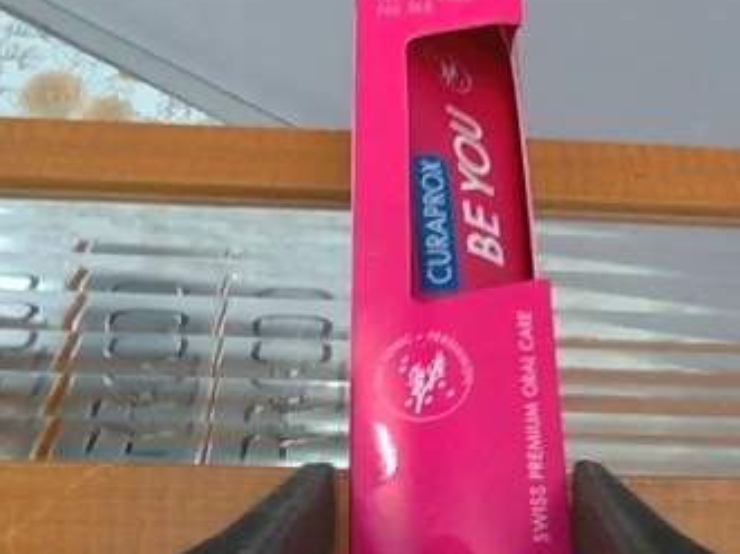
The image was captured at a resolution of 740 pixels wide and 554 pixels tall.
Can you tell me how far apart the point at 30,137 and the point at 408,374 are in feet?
0.399

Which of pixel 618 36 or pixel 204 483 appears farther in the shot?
pixel 618 36

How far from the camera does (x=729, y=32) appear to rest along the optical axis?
0.347 m

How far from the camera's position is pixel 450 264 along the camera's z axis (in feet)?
0.539

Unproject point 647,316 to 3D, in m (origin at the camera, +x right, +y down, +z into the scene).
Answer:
(0.064, 0.009, 0.199)

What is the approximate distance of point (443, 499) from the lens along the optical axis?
0.136 m

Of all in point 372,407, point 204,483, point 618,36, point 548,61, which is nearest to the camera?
point 372,407

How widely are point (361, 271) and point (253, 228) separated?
2.34 inches

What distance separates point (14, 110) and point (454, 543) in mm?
545

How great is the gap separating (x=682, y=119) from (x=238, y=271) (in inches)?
10.44

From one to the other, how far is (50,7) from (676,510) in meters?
0.597

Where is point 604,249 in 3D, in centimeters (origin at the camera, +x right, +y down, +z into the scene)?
(5.7, -0.7, 21.1)

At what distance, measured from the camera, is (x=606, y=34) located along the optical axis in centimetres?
38.6

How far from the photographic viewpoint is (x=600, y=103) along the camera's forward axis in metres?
0.420

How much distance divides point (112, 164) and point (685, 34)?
251 mm

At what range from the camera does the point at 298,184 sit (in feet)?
0.693

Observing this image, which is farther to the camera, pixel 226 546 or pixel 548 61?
pixel 548 61

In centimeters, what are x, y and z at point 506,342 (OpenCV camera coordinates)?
(2.4, 1.1, 15.0)

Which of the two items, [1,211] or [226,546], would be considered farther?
[1,211]

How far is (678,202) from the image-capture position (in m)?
0.208

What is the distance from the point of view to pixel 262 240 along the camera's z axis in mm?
210

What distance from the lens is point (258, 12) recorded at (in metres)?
0.528

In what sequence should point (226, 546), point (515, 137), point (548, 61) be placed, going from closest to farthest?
point (226, 546)
point (515, 137)
point (548, 61)
